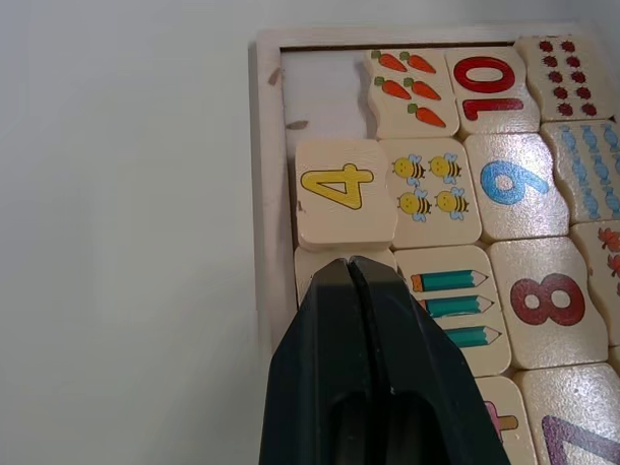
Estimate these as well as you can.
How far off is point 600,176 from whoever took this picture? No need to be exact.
about 13cm

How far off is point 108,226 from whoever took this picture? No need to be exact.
about 12cm

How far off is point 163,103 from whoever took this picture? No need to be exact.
about 13cm

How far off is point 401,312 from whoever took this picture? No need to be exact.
about 7cm

